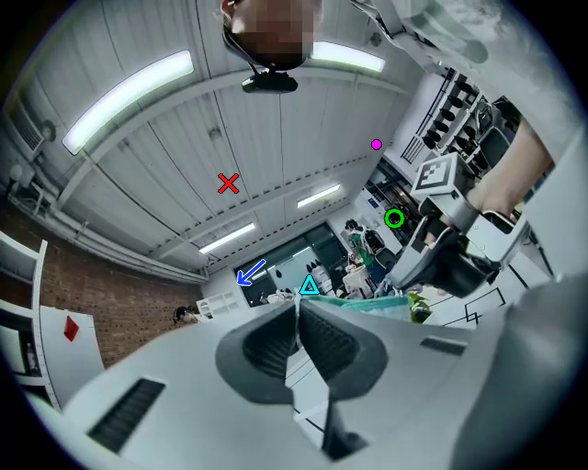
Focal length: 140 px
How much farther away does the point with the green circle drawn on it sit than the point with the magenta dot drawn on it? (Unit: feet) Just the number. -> 6.1
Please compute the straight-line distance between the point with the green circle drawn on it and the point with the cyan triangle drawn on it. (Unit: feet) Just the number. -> 13.8
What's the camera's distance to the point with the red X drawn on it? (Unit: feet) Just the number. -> 6.4
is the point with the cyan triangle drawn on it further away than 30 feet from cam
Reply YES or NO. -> NO
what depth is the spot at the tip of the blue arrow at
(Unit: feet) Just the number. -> 12.6
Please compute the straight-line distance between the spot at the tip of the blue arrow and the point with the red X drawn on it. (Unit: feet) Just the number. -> 9.8
